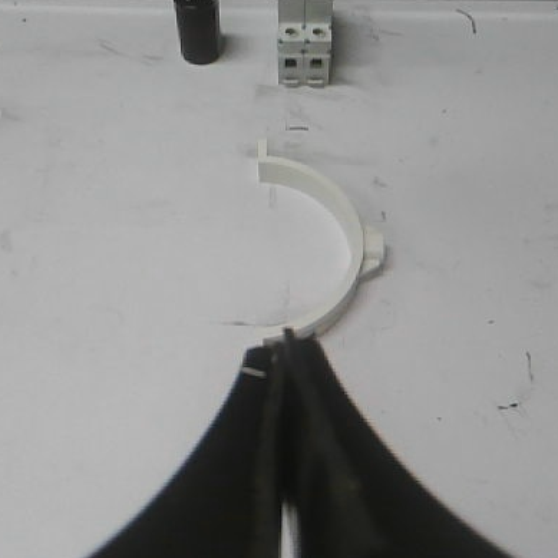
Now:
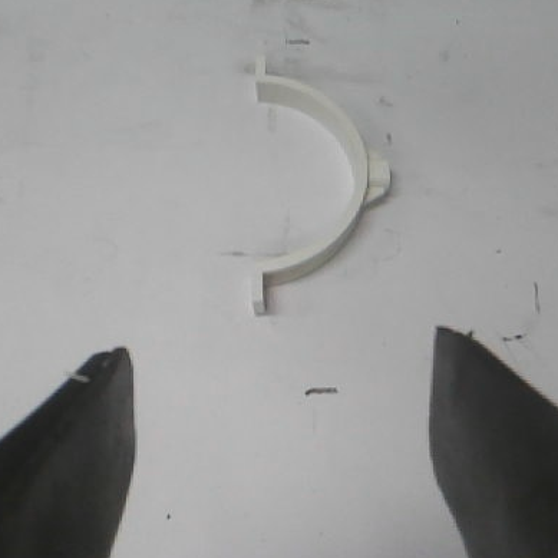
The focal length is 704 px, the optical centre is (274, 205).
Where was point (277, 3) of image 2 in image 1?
[278, 94]
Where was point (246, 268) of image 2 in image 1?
[247, 337]
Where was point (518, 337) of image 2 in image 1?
[513, 406]
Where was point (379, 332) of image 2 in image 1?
[377, 399]
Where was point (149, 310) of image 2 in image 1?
[153, 378]
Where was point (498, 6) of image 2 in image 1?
[482, 97]
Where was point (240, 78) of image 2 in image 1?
[243, 160]
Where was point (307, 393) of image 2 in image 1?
hidden
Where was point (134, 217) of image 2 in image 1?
[140, 289]
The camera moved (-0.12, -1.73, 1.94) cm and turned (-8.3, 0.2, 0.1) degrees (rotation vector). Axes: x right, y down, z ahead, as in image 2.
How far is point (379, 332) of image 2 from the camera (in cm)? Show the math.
Same point in image 1: (377, 399)
Lens distortion: small
Without the rotation = (377, 399) rotated by (8.3, -0.2, -0.1) degrees = (372, 293)
Shift in y = 293 − 332 = -39 px
Pixels from centre = 293 − 205 = 88 px
Depth = (focal length × move down − pixels from centre × move ahead) / shift = (704 × (-1.73) − 88 × 1.94) / (-39) = (-1217.92 − 170.72) / (-39) = -1388.64 / (-39) = 35.6 cm
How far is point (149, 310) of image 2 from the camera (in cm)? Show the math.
Same point in image 1: (153, 378)
Lens distortion: small
Without the rotation = (153, 378) rotated by (8.3, -0.2, -0.1) degrees = (154, 273)
Shift in y = 273 − 310 = -37 px
Pixels from centre = 273 − 205 = 68 px
Depth = (focal length × move down − pixels from centre × move ahead) / shift = (704 × (-1.73) − 68 × 1.94) / (-37) = (-1217.92 − 131.92) / (-37) = -1349.84 / (-37) = 36.5 cm
